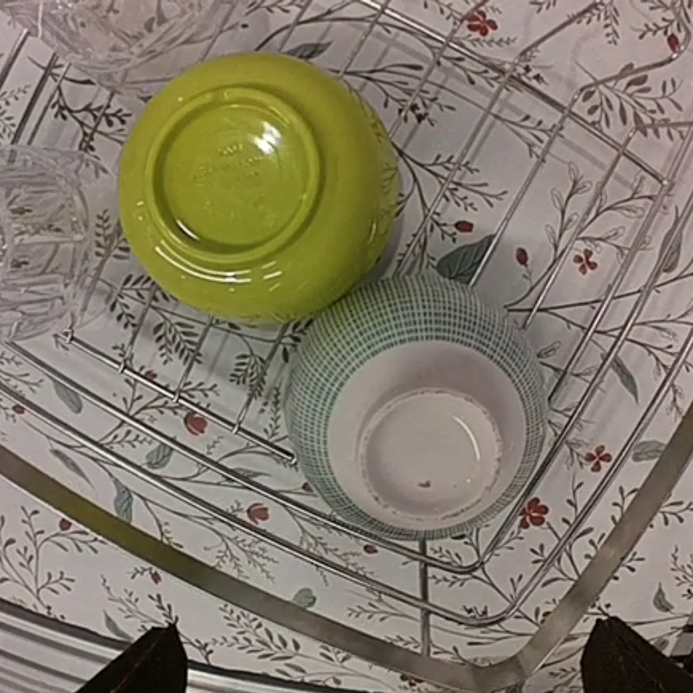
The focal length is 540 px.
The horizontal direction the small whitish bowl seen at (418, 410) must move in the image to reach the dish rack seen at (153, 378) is left.
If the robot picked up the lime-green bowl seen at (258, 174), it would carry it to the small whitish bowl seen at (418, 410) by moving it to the right in the frame.
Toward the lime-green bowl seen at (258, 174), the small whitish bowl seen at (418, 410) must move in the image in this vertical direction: up.
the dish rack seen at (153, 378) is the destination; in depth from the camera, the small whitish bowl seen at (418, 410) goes farther
